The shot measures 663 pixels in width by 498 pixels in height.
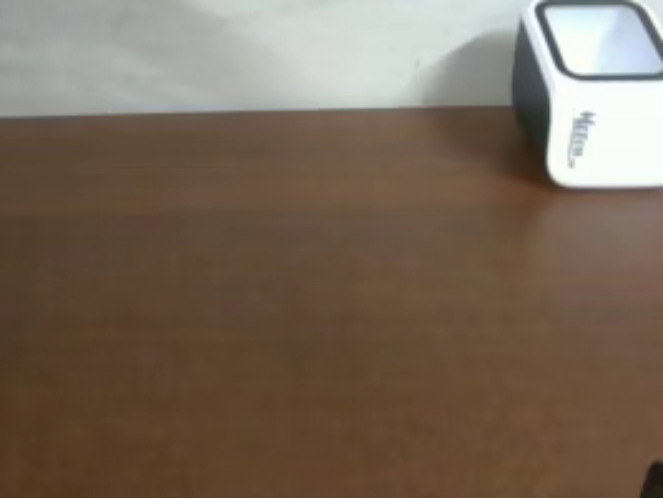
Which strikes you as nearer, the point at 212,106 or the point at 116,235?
the point at 116,235

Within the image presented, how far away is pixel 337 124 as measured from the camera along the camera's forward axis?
60.7 centimetres

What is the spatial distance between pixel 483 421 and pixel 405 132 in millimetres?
293

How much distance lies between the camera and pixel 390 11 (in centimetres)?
60.1

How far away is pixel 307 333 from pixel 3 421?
0.146 metres

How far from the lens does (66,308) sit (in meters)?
0.407

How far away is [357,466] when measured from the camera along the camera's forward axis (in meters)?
0.330

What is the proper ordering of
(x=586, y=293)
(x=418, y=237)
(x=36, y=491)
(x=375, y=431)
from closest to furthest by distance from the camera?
(x=36, y=491)
(x=375, y=431)
(x=586, y=293)
(x=418, y=237)

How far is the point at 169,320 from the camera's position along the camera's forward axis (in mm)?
403

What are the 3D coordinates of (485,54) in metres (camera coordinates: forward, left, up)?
(0.625, -0.114, 0.147)

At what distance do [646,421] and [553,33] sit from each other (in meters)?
0.280

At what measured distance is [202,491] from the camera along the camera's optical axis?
1.029ft

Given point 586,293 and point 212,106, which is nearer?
point 586,293

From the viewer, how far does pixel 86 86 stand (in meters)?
0.607

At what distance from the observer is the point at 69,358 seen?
375 millimetres

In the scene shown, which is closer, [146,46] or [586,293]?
[586,293]

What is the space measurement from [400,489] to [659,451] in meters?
0.109

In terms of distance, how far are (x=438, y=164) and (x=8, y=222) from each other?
0.281 metres

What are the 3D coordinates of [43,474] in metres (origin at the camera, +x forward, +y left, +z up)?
(0.316, 0.114, -0.089)

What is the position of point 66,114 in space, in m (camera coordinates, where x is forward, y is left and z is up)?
(0.616, 0.207, 0.105)

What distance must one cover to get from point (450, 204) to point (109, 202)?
0.212 meters

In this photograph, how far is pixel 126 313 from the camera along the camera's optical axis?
1.335 ft

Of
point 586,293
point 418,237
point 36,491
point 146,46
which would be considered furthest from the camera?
point 146,46
